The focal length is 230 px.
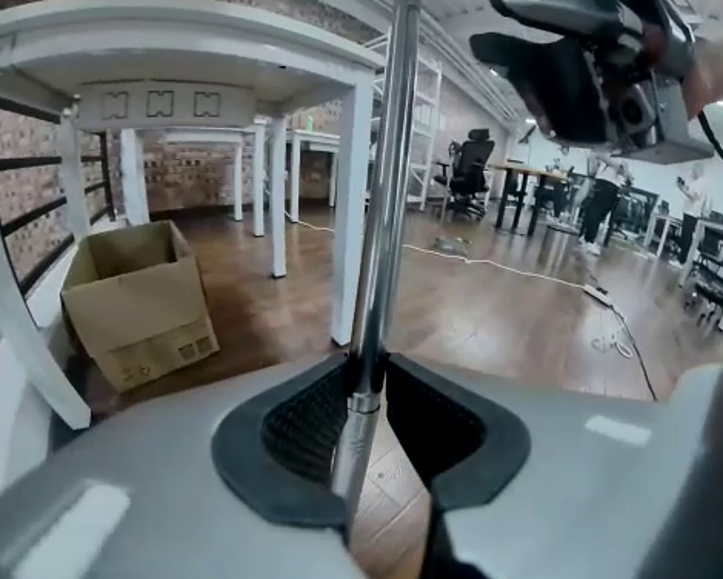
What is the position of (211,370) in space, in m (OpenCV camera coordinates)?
(-0.379, 0.218, 0.535)

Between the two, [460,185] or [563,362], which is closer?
[563,362]

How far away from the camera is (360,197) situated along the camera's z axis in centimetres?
48.3

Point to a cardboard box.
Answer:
(140, 302)

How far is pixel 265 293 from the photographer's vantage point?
2.860ft

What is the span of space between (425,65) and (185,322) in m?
3.080

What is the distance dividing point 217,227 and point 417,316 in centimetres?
148.9

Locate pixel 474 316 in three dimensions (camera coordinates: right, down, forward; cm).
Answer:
(44.2, 11.5, 87.2)

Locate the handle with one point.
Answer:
(385, 196)

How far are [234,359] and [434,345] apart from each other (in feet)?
1.917

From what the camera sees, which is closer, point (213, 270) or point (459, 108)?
point (213, 270)

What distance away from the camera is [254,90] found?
0.482 meters

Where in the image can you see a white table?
(176, 42)

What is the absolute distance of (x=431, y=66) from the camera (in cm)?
183.3

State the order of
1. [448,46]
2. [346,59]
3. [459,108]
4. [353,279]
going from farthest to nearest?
[459,108], [448,46], [353,279], [346,59]

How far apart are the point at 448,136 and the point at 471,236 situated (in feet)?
8.902

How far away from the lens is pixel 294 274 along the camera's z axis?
1022 millimetres

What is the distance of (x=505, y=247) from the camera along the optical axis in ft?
5.659

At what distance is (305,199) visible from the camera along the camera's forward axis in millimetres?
2304

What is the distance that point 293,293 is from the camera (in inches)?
35.38
